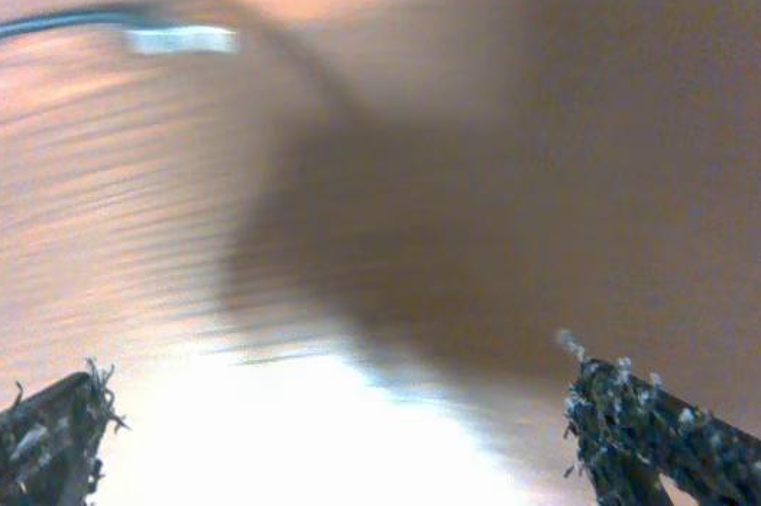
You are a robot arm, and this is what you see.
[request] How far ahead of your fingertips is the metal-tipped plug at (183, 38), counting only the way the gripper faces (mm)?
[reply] approximately 83 mm
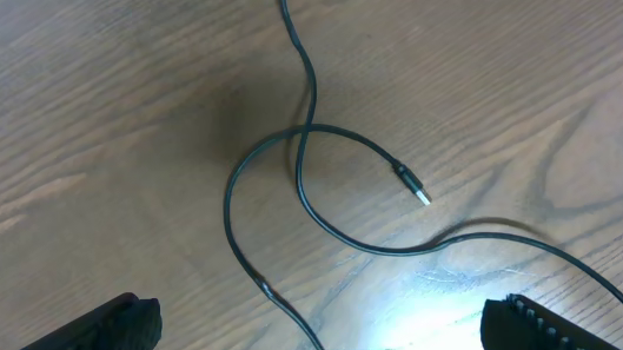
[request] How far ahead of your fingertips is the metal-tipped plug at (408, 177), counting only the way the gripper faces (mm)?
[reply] approximately 196 mm
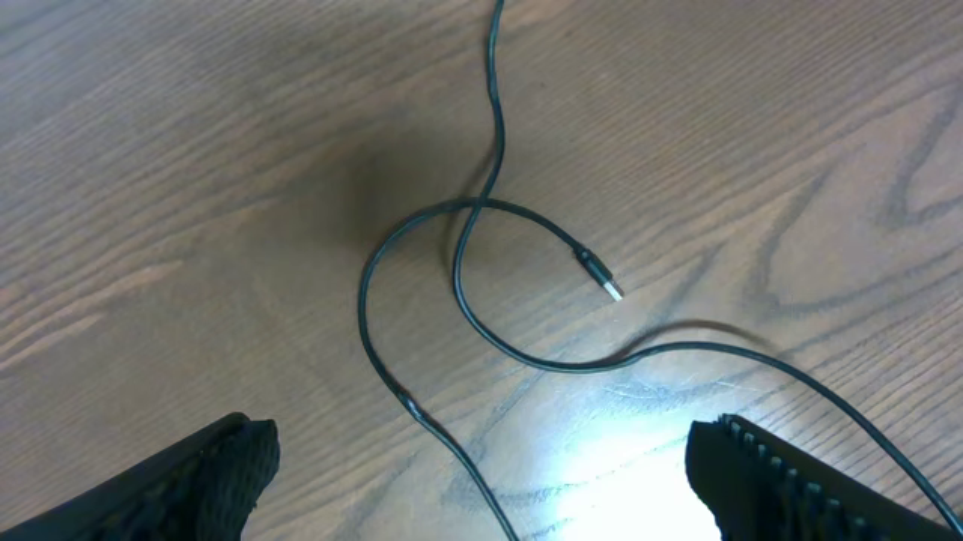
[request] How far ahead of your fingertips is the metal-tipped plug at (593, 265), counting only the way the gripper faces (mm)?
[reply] approximately 196 mm
